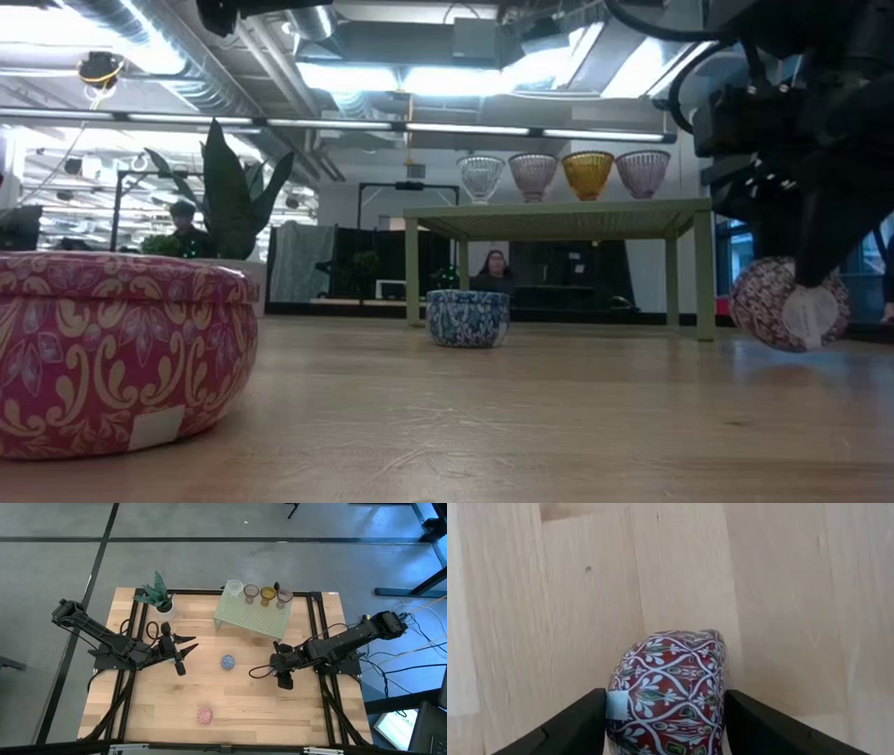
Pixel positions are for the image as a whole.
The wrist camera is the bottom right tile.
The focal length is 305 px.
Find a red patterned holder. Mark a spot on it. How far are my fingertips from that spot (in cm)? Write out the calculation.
Where the fingertips would meet: at (669, 702), depth ~ 10.9 cm
Red patterned holder: at (667, 712), depth ~ 9.1 cm
Forward = object depth - fingertip depth = 9.1 - 10.9 = -1.8 cm
Right of the fingertips ~ -0.2 cm
Down from the fingertips ~ 0.0 cm
Total distance = sqrt(forward**2 + right**2 + down**2) = sqrt((-1.8)**2 + (-0.2)**2 + 0.0**2) = 1.8 cm
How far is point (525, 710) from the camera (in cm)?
15.9
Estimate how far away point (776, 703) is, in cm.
14.7
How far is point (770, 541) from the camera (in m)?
0.147
